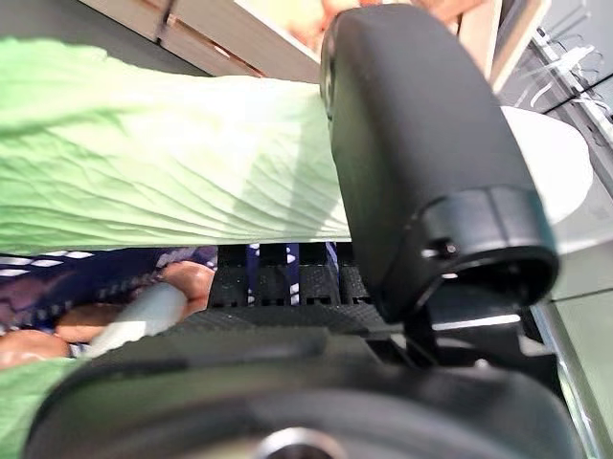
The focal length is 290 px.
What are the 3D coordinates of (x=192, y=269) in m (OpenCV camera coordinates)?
(-0.170, 0.066, 0.448)

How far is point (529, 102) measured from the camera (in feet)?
4.035

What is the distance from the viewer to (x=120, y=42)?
1.029 feet

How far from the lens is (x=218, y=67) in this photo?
324 millimetres

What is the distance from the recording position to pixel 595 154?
1117mm

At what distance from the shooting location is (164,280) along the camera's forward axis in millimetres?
431

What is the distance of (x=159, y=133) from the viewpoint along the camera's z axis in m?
0.115

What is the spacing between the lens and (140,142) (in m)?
0.115

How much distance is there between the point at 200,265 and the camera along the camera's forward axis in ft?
1.510
